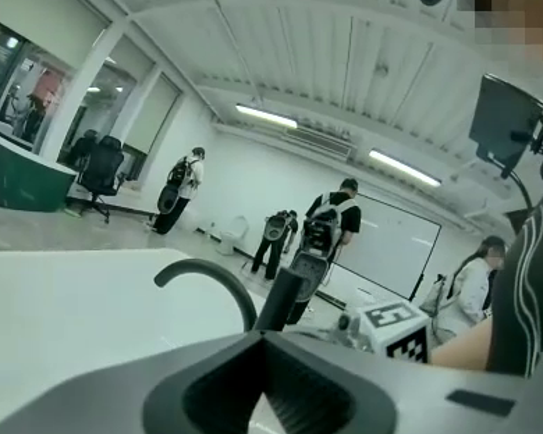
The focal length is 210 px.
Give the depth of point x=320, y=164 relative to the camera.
4.02m

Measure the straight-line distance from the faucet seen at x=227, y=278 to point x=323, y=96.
3.00m

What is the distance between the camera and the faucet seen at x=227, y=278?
0.28m

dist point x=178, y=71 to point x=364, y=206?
3.54m

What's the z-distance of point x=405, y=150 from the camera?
2.79m

